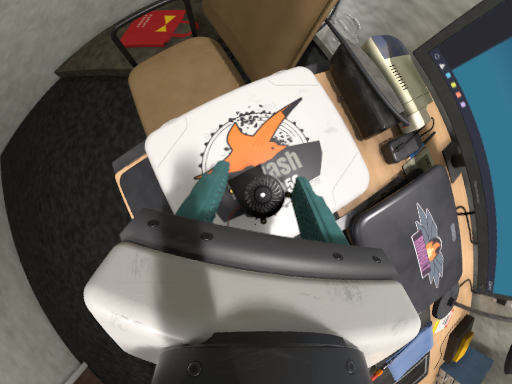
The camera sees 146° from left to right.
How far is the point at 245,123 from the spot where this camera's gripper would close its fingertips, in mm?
86

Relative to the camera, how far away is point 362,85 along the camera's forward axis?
220 millimetres

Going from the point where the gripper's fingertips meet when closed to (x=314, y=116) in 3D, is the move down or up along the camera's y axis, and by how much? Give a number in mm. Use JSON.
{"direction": "up", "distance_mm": 86}

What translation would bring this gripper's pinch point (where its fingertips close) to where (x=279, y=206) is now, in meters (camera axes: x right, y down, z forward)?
(0.018, 0.025, 0.007)

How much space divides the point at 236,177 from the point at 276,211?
0.050 metres

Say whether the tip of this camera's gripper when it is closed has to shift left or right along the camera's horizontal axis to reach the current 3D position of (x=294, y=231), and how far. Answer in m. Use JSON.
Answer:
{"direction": "right", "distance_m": 0.041}

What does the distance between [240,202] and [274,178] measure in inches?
1.56

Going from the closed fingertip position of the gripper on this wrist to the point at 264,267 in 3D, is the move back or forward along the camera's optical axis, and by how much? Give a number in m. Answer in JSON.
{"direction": "back", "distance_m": 0.125}

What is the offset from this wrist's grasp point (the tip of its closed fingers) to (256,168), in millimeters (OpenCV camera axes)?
(-4, -12, 5)

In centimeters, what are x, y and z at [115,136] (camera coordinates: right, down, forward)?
(-83.1, -32.8, 95.5)

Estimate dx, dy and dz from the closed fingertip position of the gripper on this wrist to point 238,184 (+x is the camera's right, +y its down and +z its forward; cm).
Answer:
(-2.2, 0.4, 0.6)

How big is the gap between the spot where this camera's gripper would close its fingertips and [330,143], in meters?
0.116

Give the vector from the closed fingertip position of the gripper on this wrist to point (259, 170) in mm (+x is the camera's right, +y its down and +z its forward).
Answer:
(-2, -10, 5)

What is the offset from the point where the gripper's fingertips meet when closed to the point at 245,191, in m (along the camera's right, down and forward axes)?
(-0.015, 0.010, 0.000)

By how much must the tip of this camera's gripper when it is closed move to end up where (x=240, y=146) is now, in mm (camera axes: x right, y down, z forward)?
(-23, -42, 44)

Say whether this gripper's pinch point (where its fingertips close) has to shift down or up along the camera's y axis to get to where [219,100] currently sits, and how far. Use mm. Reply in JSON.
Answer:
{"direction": "up", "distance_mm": 103}

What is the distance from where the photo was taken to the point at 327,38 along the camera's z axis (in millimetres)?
518

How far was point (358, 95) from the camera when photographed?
0.230 m

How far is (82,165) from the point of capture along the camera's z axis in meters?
0.930

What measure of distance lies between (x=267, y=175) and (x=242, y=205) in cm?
3.7
